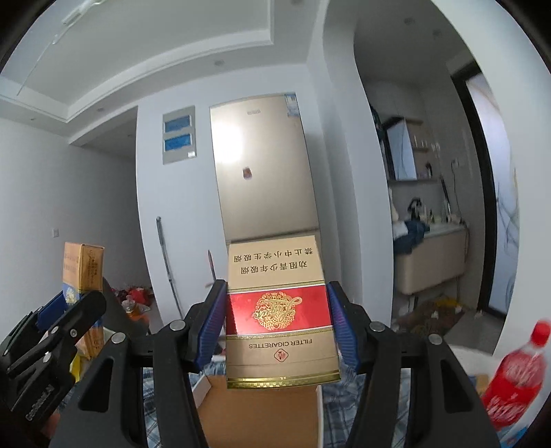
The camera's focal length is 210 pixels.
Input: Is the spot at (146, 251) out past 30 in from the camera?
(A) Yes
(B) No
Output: A
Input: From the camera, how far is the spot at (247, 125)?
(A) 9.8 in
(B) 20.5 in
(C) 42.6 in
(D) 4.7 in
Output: C
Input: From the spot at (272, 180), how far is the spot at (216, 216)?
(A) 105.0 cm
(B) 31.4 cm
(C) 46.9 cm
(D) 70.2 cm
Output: D
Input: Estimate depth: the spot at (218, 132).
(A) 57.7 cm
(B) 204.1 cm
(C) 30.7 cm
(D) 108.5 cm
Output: D
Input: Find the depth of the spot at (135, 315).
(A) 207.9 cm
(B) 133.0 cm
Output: A
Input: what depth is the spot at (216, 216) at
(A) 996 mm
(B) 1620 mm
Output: B
